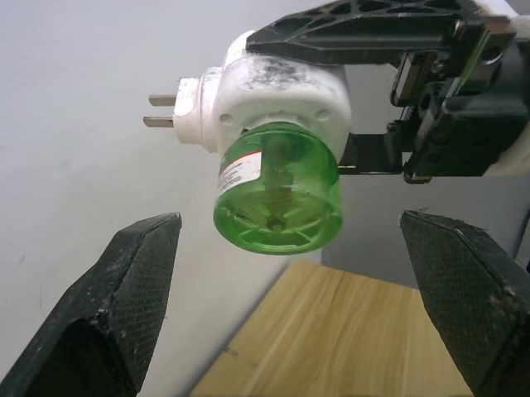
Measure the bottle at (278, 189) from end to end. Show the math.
Physical size ≈ 4.4 cm
Opposite edges: (278, 122), (278, 254)
Size in pixels = 254 - 122 = 132 px
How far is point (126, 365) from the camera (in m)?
0.063
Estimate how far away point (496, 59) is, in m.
0.102
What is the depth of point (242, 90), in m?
0.105
